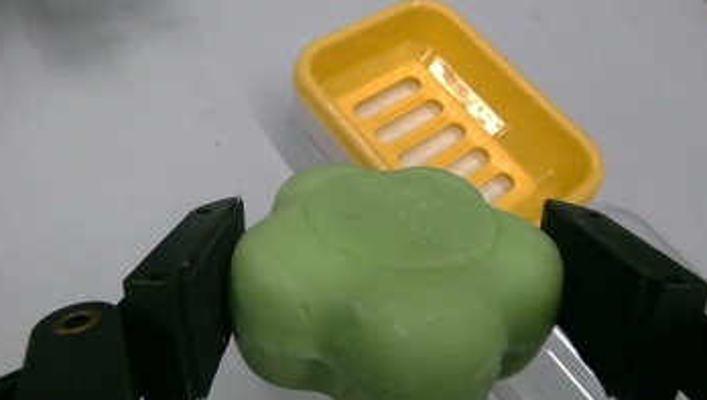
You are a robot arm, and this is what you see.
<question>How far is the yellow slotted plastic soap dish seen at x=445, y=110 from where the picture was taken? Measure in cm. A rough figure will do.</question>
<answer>23 centimeters.</answer>
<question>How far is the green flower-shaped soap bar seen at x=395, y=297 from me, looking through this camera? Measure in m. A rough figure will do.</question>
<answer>0.07 meters.</answer>
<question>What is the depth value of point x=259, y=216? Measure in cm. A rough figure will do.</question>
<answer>20 centimeters.</answer>
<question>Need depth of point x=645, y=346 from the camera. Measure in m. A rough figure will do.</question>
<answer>0.07 meters.</answer>
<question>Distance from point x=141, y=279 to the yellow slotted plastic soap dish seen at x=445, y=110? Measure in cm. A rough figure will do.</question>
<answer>19 centimeters.</answer>
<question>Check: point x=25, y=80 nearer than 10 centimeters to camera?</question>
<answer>Nope.</answer>
